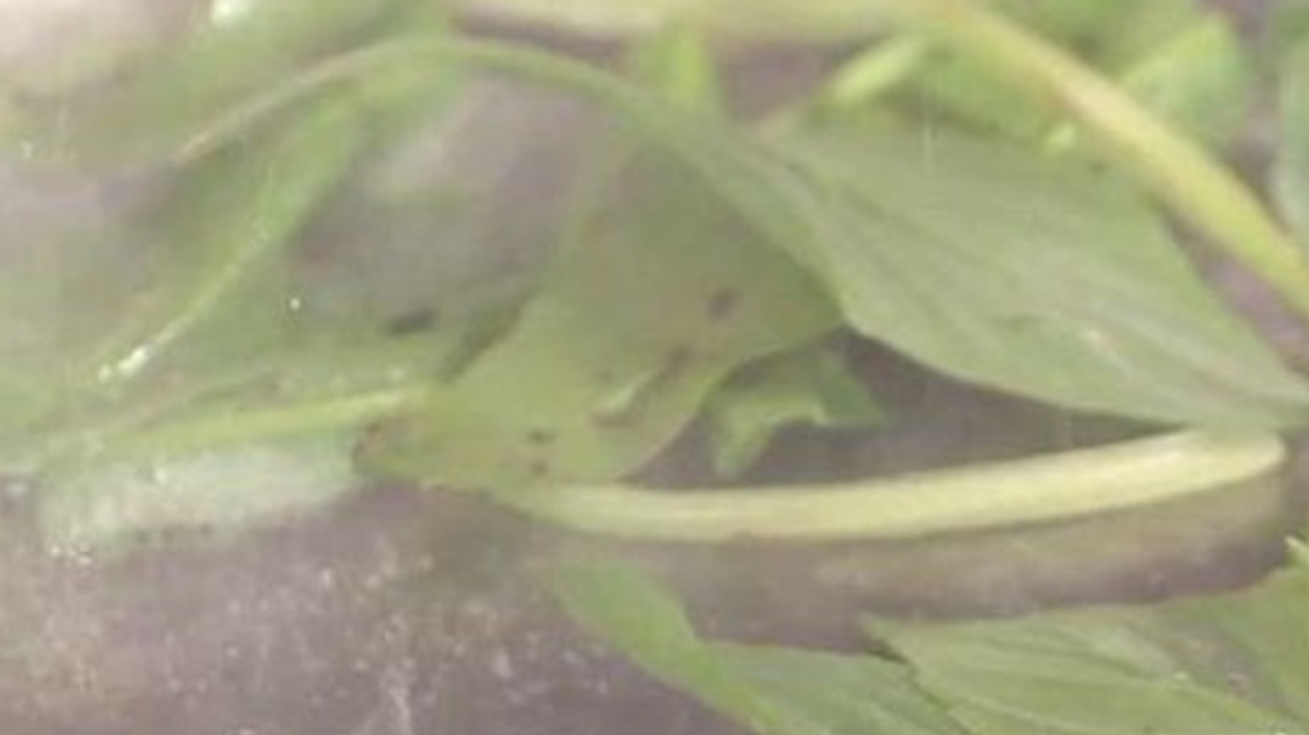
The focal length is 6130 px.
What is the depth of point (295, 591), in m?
0.437
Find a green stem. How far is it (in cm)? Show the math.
Pixel: (922, 497)
Opposite edges: (507, 504), (1281, 463)
Size in pixels = √((1281 - 507)² + (504 - 463)²) = 775 px
Real size ≈ 5.7 cm
Depth = focal length × real size / size in pixels = 6130 × 5.7 / 775 = 45.1 cm
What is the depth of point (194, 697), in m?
0.424
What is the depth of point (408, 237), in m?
0.473
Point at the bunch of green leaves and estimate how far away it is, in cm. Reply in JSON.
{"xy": [1045, 297], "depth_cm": 45.3}
